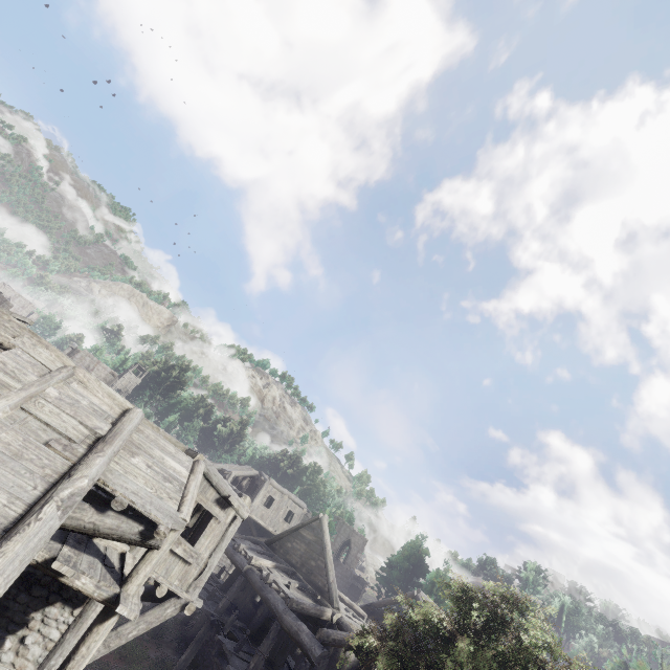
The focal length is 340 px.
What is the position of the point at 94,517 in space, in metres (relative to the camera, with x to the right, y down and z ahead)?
(-5.21, 3.96, 7.27)

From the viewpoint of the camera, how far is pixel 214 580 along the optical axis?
2173cm

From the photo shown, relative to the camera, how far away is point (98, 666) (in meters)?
14.1

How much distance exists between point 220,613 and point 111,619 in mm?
10938

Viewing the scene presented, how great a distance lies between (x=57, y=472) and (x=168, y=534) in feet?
8.90

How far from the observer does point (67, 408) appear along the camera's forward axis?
8102 mm

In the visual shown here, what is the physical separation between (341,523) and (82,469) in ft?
155

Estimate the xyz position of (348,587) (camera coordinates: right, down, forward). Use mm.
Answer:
(1553, 29999, 39750)

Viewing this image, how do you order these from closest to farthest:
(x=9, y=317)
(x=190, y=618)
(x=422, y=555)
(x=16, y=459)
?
(x=16, y=459) < (x=9, y=317) < (x=190, y=618) < (x=422, y=555)

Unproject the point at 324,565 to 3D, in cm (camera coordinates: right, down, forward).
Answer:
(-55, 1155, 1677)

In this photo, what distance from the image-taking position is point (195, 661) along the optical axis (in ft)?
56.7

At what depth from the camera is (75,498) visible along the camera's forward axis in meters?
6.27

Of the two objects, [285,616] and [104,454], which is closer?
[104,454]

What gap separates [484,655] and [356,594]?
40411mm

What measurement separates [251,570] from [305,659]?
20.8 feet

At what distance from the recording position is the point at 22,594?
8.06m

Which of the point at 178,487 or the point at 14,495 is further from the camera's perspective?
the point at 178,487

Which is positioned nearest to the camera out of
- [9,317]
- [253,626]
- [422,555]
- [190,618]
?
[9,317]

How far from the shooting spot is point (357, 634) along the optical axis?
1043 cm

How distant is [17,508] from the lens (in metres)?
5.59

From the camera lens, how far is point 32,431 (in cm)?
702

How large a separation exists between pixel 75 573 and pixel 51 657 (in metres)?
3.65

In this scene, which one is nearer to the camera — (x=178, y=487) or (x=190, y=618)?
(x=178, y=487)
